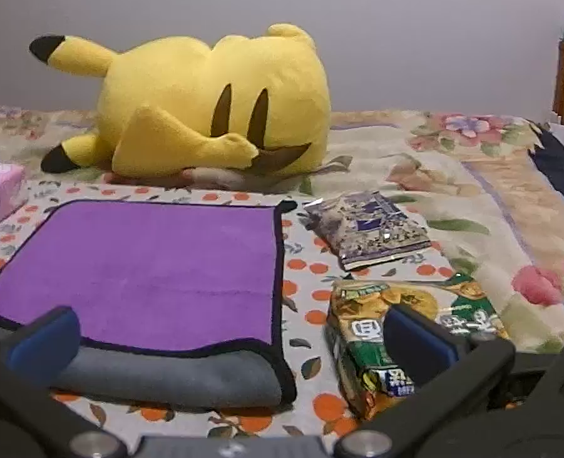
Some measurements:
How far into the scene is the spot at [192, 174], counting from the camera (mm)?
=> I'd estimate 733 mm.
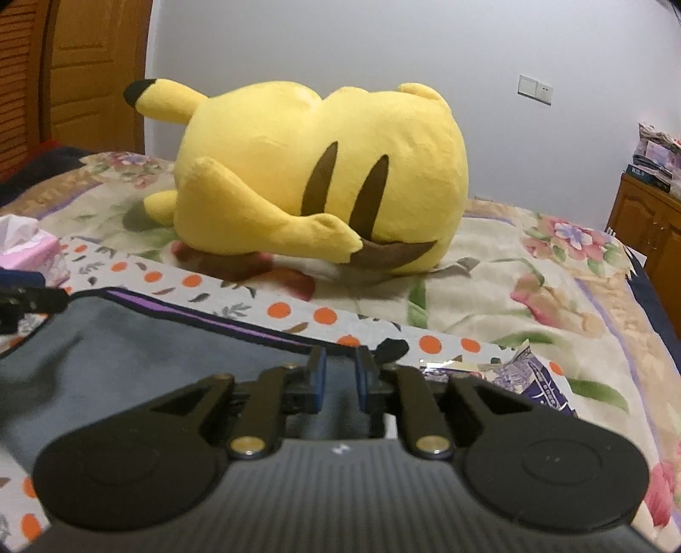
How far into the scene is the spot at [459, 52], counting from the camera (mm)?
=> I'd estimate 1023 mm.
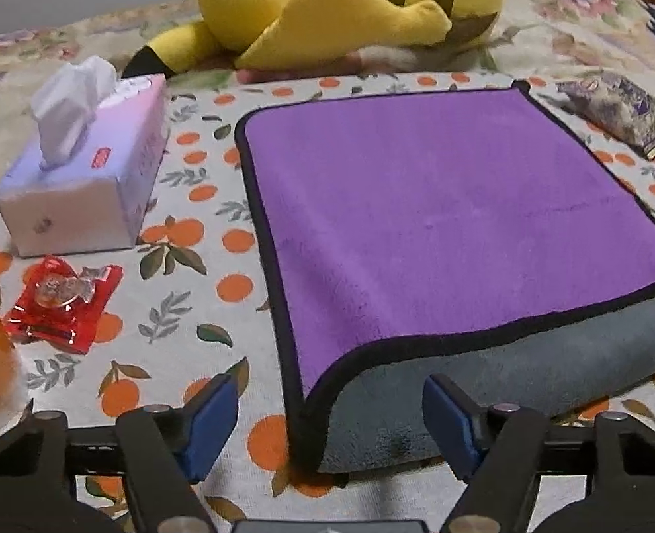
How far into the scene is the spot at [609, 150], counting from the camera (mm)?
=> I'd estimate 400 mm.
